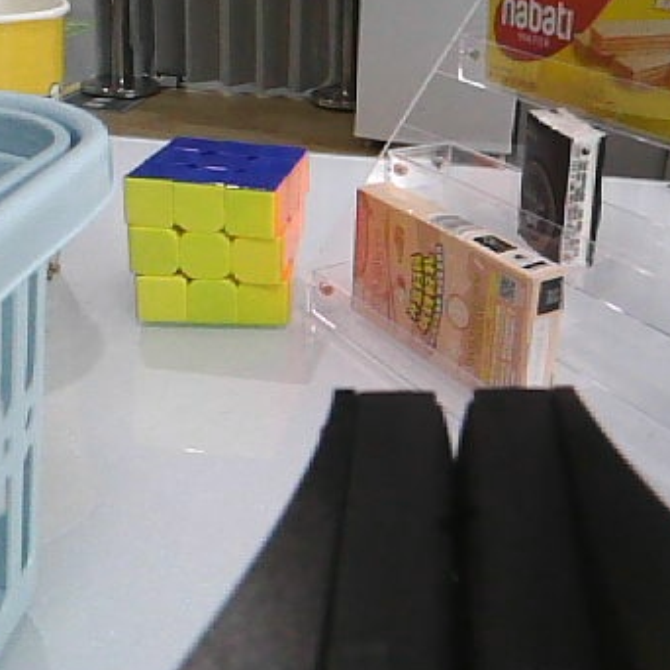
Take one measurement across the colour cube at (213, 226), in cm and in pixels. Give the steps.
Physical span ~ 11.7 cm
Opposite edges: (210, 324), (217, 142)
Apparent span = sqrt((217 - 210)**2 + (324 - 142)**2) = 182 px
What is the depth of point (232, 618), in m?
0.07
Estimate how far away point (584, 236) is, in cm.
51.0
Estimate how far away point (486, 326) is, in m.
0.50
